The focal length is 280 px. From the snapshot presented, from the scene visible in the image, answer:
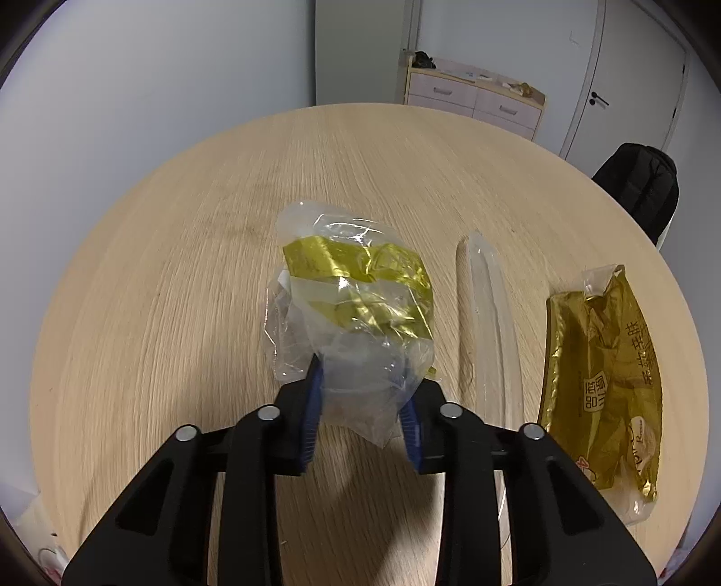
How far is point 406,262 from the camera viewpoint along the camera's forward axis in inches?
3.92

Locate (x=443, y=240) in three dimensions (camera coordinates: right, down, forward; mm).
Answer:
(67, -43, 208)

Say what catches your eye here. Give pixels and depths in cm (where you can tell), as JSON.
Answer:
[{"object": "round wooden table", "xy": [180, 271], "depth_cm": 18.3}, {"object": "white door", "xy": [640, 68]}]

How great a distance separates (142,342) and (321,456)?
0.459 feet

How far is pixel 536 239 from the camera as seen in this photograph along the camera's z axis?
21.8 centimetres

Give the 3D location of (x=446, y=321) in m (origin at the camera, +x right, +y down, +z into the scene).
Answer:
(0.055, 0.015, 0.164)

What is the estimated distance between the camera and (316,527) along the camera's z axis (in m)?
0.094

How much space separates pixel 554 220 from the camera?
24.2cm

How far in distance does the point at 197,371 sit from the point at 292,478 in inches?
3.20

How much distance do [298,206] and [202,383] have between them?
110 mm

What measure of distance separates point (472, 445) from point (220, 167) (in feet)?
1.162

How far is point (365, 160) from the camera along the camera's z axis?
285mm

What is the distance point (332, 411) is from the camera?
0.105 m

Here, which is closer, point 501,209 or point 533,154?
point 501,209

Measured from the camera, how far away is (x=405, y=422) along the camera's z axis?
0.287 feet

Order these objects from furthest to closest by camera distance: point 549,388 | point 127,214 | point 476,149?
1. point 476,149
2. point 127,214
3. point 549,388

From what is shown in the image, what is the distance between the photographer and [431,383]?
0.096 meters

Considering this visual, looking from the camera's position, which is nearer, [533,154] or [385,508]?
[385,508]
